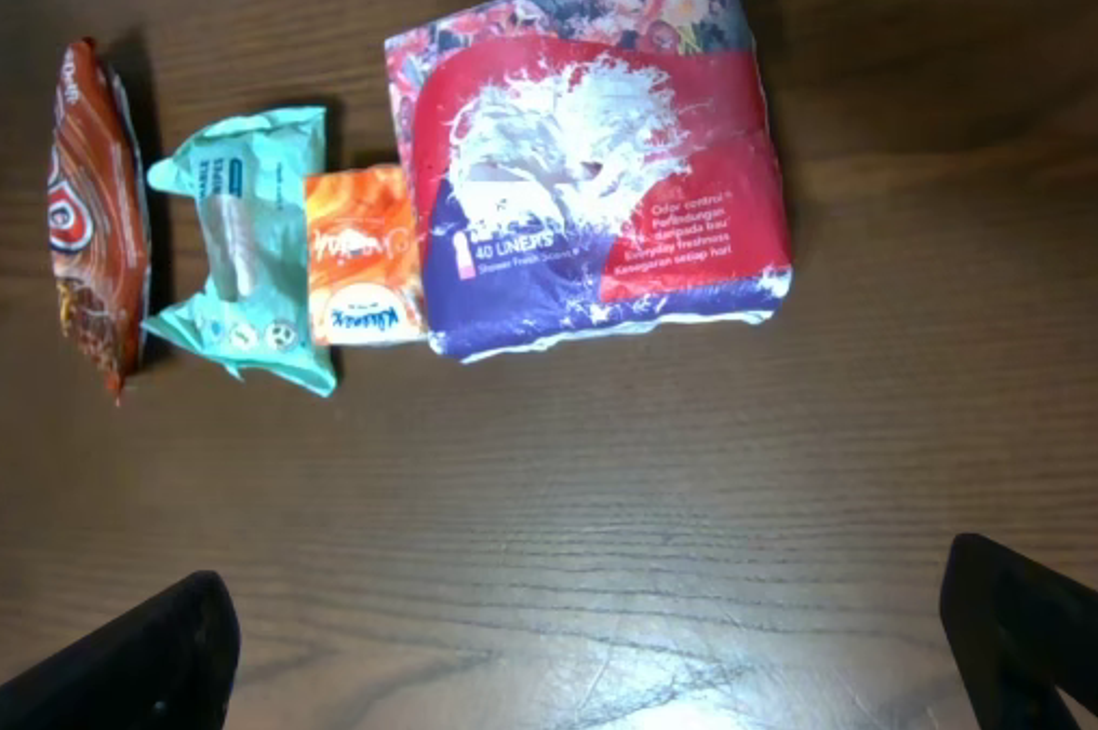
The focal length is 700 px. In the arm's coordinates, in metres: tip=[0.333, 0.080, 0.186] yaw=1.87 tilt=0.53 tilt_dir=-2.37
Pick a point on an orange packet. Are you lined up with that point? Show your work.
Orange packet: at (362, 221)
Where the gripper would land: (695, 463)
Gap right in the image ≈ -0.131 m
Gap up in the image ≈ 0.097 m
Image right, in the arm's axes = (cos(yaw), sin(yaw)) = (cos(1.87), sin(1.87)) = (-0.295, 0.956)
Image up, in the arm's axes = (-sin(yaw), cos(yaw)) = (-0.956, -0.295)
Move = gap right × image right + gap up × image up = -0.131 × (-0.295, 0.956) + 0.097 × (-0.956, -0.295) = (-0.054, -0.154) m
New position = tip + move = (0.333, 0.080) + (-0.054, -0.154) = (0.279, -0.074) m
Length of the move = √((-0.054)² + (-0.154)²) = 0.163 m
Lined up (within 0.02 m)? 0.163 ≥ 0.02, so no
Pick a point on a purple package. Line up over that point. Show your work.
Purple package: at (586, 150)
Where the gripper would land: (695, 463)
Gap right in the image ≈ -0.029 m
Gap up in the image ≈ 0.108 m
Image right, in the arm's axes = (cos(yaw), sin(yaw)) = (cos(1.87), sin(1.87)) = (-0.295, 0.956)
Image up, in the arm's axes = (-sin(yaw), cos(yaw)) = (-0.956, -0.295)
Move = gap right × image right + gap up × image up = -0.029 × (-0.295, 0.956) + 0.108 × (-0.956, -0.295) = (-0.095, -0.060) m
New position = tip + move = (0.333, 0.080) + (-0.095, -0.060) = (0.238, 0.020) m
Length of the move = √((-0.095)² + (-0.060)²) = 0.112 m
Already lined up (within 0.02 m)? 0.112 ≥ 0.02, so no
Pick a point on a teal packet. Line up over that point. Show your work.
Teal packet: at (240, 167)
Where the gripper would land: (695, 463)
Gap right in the image ≈ -0.185 m
Gap up in the image ≈ 0.122 m
Image right, in the arm's axes = (cos(yaw), sin(yaw)) = (cos(1.87), sin(1.87)) = (-0.295, 0.956)
Image up, in the arm's axes = (-sin(yaw), cos(yaw)) = (-0.956, -0.295)
Move = gap right × image right + gap up × image up = -0.185 × (-0.295, 0.956) + 0.122 × (-0.956, -0.295) = (-0.062, -0.213) m
New position = tip + move = (0.333, 0.080) + (-0.062, -0.213) = (0.271, -0.133) m
Length of the move = √((-0.062)² + (-0.213)²) = 0.222 m
Already lined up (within 0.02 m)? 0.222 ≥ 0.02, so no
